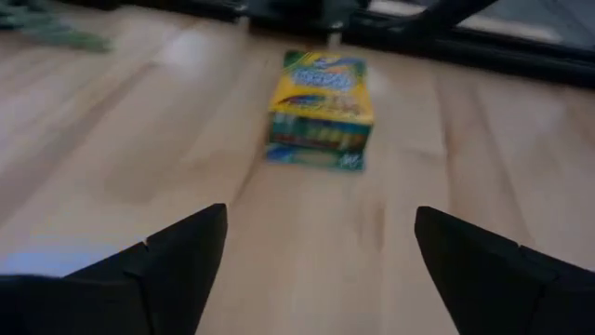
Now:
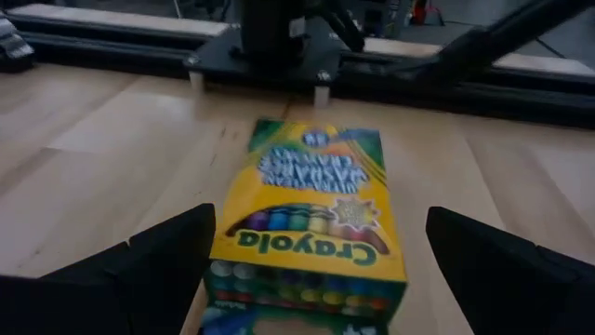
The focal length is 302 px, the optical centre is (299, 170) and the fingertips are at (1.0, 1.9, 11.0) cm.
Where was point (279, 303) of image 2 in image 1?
[307, 143]
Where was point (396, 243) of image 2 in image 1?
[370, 109]
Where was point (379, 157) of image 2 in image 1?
[363, 73]
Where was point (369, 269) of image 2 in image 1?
[354, 120]
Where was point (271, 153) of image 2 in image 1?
[298, 70]
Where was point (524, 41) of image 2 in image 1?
[481, 8]
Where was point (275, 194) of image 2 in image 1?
[302, 89]
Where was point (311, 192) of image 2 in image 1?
[323, 88]
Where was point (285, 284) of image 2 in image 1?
[311, 128]
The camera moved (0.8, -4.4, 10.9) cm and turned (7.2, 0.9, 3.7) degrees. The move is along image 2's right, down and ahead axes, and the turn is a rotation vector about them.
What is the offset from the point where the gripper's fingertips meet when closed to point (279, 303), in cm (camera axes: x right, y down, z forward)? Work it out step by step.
Same point in image 1: (307, 143)
Lens distortion: small
Corrected for the turn = (307, 143) rotated by (-7.2, -0.9, -3.7) degrees = (302, 181)
Parallax in y = 181 - 303 = -122 px
Pixels from centre = 181 - 170 = 11 px
Depth = (focal length × move down - pixels from centre × move ahead) / parallax = (302 × (-4.4) - 11 × 10.9) / (-122) = (-1328.8 - 119.9) / (-122) = -1448.7 / (-122) = 11.9 cm
Right of the camera = (x - centre x) × depth / focal length = (279 - 299) × 11.9 / 302 = -0.8 cm
Down from the camera = (y - centre y) × depth / focal length = (303 - 170) × 11.9 / 302 = 5.2 cm
Offset = (right, down, depth) - fingertips = (-0.8, 5.2, 11.9) - (1.0, 1.9, 11.0) = (-1.8, 3.3, 0.9) cm
Between the fingers? no
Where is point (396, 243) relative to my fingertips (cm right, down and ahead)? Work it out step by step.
Same point in image 1: (370, 109)
Lens distortion: small
Corrected for the turn = (370, 109) rotated by (-7.2, -0.9, -3.7) degrees = (361, 144)
Parallax in y = 144 - 243 = -99 px
Pixels from centre = 144 - 170 = -26 px
Depth = (focal length × move down - pixels from centre × move ahead) / parallax = (302 × (-4.4) - (-26) × 10.9) / (-99) = (-1328.8 - (-283.4)) / (-99) = -1045.4 / (-99) = 10.6 cm
Right of the camera = (x - centre x) × depth / focal length = (396 - 299) × 10.6 / 302 = 3.4 cm
Down from the camera = (y - centre y) × depth / focal length = (243 - 170) × 10.6 / 302 = 2.6 cm
Offset = (right, down, depth) - fingertips = (3.4, 2.6, 10.6) - (1.0, 1.9, 11.0) = (2.4, 0.7, -0.4) cm
Between the fingers? maybe
